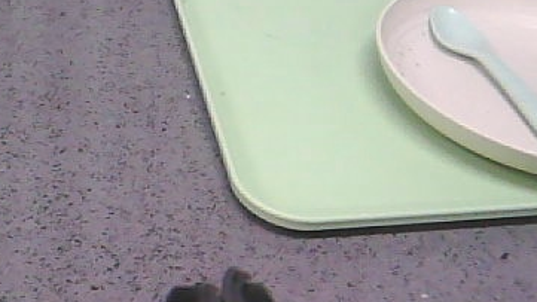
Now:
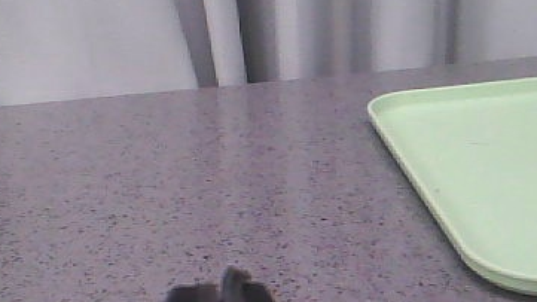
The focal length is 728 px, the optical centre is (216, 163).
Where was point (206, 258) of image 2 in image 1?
out of view
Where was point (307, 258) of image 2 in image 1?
[84, 167]
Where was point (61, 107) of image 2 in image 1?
out of view
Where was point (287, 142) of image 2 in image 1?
[81, 7]
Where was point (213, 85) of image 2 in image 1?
out of view
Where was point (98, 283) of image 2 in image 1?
out of view
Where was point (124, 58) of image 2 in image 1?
out of view
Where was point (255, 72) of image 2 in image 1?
out of view
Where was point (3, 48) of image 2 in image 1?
out of view
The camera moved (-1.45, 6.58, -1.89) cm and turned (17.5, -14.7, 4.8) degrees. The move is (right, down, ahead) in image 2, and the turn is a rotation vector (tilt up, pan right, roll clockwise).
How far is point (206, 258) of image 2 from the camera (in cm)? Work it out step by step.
Match in image 1: out of view, so can't triangulate
Depth ≈ 37.7 cm
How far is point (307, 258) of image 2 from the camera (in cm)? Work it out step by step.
Match in image 1: (84, 167)
Lens distortion: small
With the camera's turn undone = (84, 167) rotated by (-17.5, 14.7, -4.8) degrees = (282, 400)
Disparity in y = 400 − 258 = 142 px
Pixels from centre = 400 − 163 = 237 px
Depth = (focal length × move down − pixels from centre × move ahead) / disparity = (728 × 6.58 − 237 × (-1.89)) / 142 = (4790.24 − (-447.93)) / 142 = 5238.17 / 142 = 36.9 cm
